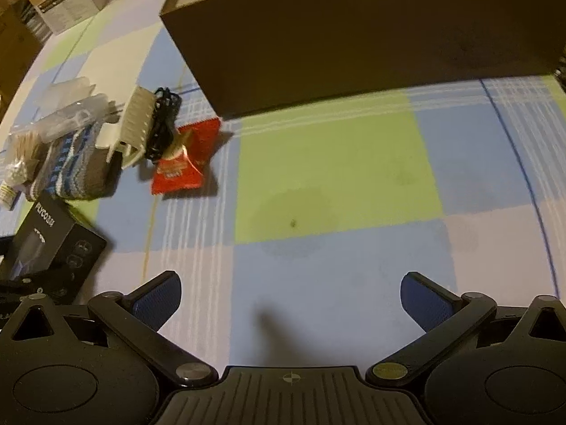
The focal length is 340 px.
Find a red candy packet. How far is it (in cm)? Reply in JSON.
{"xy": [180, 168], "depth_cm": 25.5}
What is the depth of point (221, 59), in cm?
23.7
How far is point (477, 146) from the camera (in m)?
0.232
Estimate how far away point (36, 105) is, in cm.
42.8
